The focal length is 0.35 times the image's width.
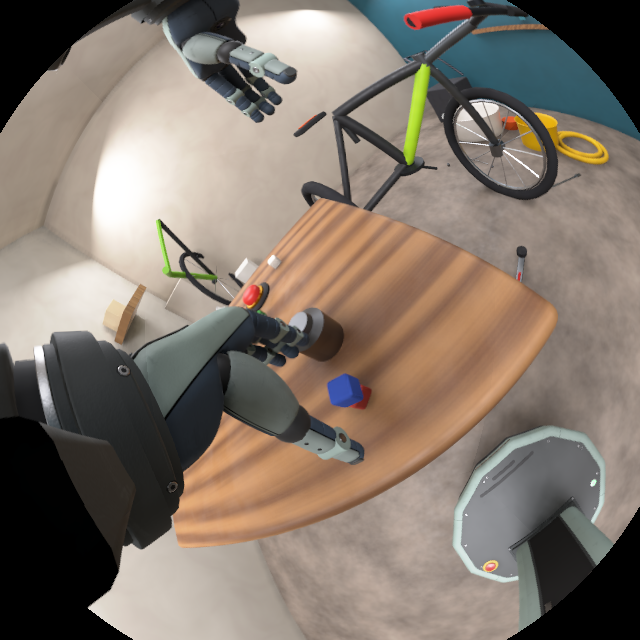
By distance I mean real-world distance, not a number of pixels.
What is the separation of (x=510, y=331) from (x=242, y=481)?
13.15 inches

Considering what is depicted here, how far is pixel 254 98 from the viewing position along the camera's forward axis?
0.439 ft

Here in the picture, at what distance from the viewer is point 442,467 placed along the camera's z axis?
66.1 cm

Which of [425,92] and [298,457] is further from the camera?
[425,92]

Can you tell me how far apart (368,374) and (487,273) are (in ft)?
0.46

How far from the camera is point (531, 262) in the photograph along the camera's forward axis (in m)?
0.70

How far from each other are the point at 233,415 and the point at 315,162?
269.8cm

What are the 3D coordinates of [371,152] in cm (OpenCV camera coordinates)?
(64.3, -209.1, 218.9)

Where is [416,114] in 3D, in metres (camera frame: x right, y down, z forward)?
(0.441, -0.938, 0.641)

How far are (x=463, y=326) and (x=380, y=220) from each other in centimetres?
18.6

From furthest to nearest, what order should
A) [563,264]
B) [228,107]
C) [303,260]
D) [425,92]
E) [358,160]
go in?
[358,160] → [228,107] → [563,264] → [425,92] → [303,260]

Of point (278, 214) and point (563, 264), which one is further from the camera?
point (278, 214)

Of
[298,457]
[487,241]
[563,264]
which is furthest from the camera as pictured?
[487,241]

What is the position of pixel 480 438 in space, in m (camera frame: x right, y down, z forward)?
(0.619, 0.457, 0.618)

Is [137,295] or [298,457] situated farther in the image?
[137,295]

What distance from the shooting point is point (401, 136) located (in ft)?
6.59

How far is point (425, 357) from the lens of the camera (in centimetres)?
16.2

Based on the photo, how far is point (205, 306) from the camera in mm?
2425

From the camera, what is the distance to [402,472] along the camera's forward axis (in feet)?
0.43

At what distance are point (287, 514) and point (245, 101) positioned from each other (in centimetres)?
40.6

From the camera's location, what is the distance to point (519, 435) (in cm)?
41.9

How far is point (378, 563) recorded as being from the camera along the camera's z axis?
548mm

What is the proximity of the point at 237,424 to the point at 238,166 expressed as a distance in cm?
242.4
